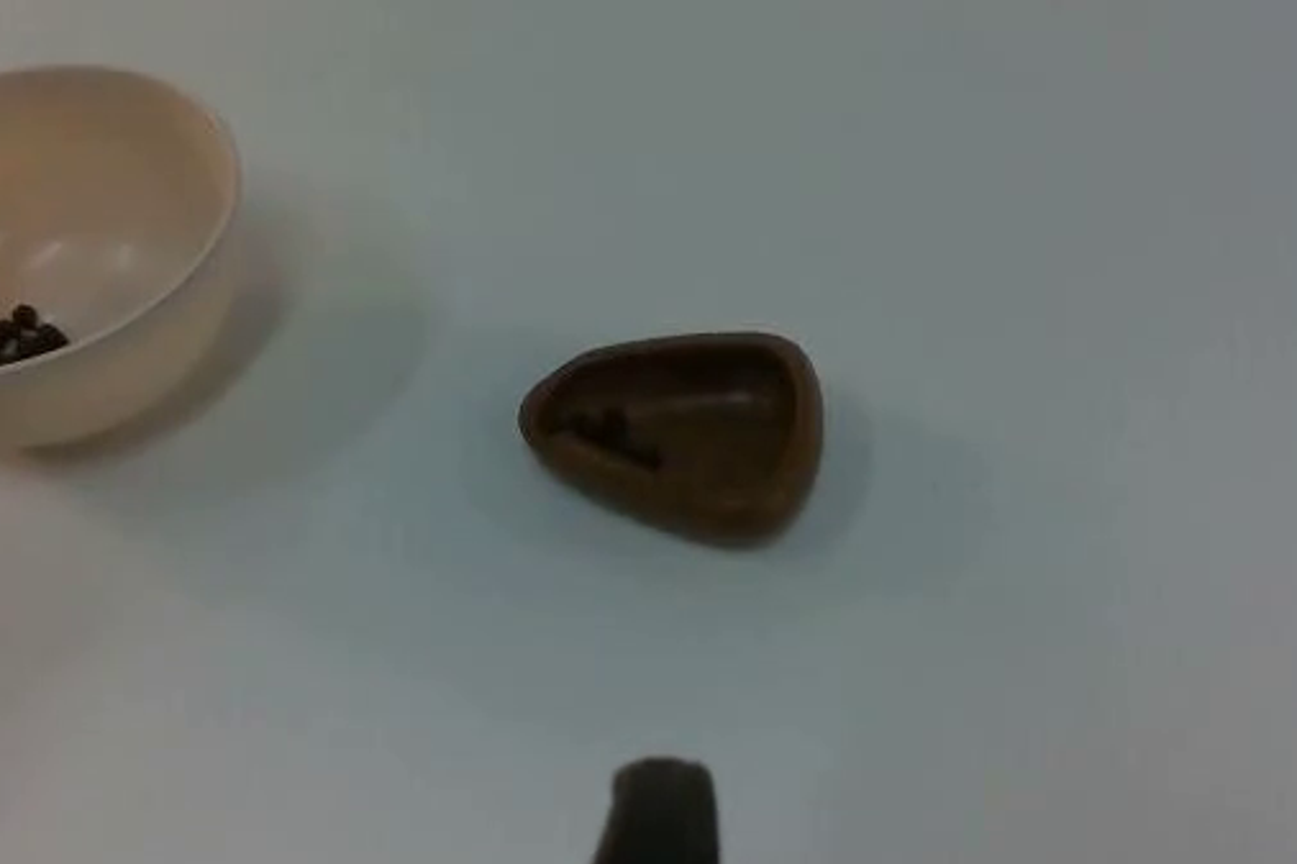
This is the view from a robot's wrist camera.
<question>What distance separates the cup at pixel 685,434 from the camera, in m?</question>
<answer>0.497</answer>
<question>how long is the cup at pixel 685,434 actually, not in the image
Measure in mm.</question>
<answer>91</answer>
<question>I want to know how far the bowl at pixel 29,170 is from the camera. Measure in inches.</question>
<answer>22.0</answer>
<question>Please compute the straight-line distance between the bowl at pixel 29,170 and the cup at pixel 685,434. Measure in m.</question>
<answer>0.255</answer>
